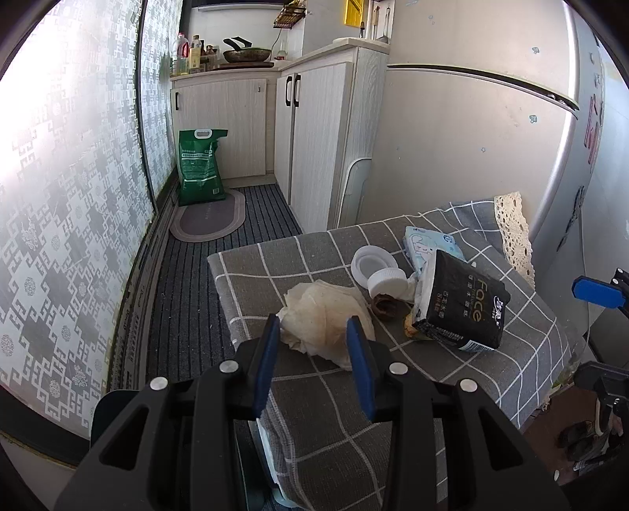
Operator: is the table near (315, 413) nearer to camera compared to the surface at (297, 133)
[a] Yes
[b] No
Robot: [a]
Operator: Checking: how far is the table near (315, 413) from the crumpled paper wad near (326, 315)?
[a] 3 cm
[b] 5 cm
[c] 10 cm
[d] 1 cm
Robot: [b]
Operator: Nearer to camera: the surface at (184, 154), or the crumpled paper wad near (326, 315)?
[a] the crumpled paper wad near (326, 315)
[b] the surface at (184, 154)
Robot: [a]
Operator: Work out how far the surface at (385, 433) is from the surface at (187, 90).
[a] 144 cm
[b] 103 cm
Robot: [a]
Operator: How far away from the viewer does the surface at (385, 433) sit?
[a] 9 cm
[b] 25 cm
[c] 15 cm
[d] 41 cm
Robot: [a]
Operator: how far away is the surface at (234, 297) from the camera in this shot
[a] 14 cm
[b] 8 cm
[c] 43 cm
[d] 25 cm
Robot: [a]
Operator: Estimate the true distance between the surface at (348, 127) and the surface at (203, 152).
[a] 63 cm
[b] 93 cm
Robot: [b]
